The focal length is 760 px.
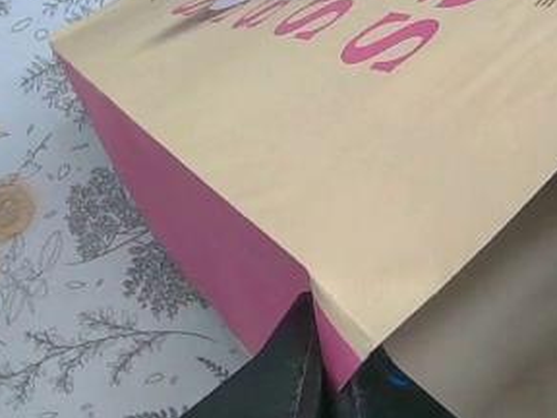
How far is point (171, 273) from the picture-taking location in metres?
0.38

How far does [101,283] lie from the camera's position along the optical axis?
376mm

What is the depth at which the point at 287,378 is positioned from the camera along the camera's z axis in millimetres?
98

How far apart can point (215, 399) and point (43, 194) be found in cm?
31.3

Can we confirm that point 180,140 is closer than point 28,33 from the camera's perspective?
Yes

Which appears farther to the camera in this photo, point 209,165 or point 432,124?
point 209,165

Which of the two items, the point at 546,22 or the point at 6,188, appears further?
the point at 6,188

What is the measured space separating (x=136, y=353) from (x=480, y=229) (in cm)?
29.1

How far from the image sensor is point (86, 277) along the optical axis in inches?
14.81

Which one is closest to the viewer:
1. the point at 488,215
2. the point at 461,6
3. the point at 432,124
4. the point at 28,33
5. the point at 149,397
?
the point at 488,215

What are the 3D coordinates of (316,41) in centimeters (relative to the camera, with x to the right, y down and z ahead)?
(0.9, -3.8, 17.4)

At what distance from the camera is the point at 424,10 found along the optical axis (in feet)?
0.52

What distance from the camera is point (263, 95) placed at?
16.5 cm

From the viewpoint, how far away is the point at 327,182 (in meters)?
0.13

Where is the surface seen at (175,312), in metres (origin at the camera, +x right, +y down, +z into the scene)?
(-0.050, 0.050, 0.374)

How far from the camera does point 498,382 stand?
0.26m

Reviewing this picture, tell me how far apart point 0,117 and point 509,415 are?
0.926ft

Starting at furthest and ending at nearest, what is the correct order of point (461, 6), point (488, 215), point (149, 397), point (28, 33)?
point (28, 33)
point (149, 397)
point (461, 6)
point (488, 215)

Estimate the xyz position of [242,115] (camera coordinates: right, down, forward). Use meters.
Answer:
(-0.007, -0.020, 0.163)

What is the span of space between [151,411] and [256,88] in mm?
235

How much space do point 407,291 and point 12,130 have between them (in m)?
0.33

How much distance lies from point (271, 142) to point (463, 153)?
0.144 feet

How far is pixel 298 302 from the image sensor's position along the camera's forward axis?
13.3 cm
